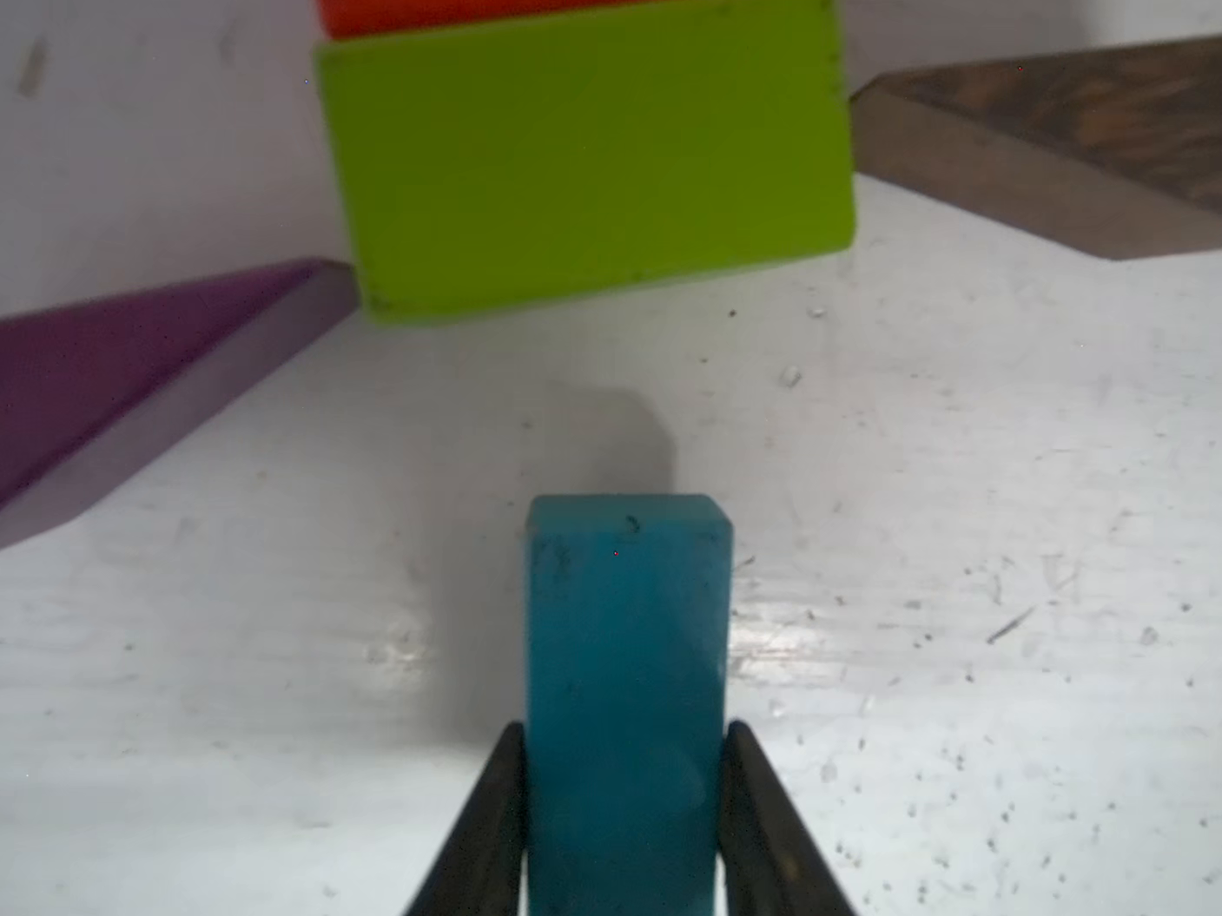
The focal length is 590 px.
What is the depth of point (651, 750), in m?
0.09
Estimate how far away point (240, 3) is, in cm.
8.8
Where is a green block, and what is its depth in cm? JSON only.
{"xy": [582, 151], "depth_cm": 6.8}
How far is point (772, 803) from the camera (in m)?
0.07
